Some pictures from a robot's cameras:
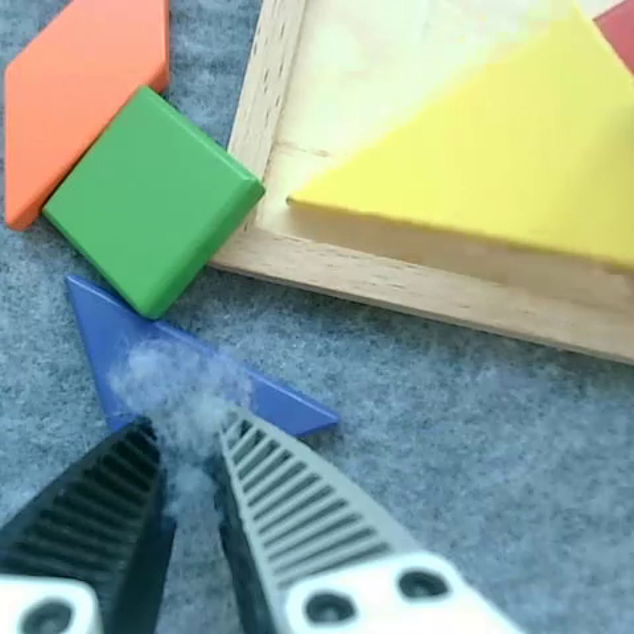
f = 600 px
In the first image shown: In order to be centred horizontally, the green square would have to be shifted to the right.
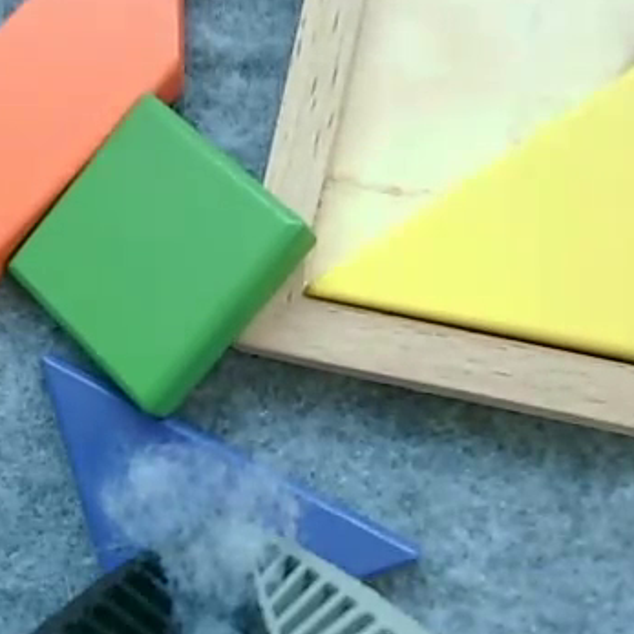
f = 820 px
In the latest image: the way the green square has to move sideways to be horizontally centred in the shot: right.
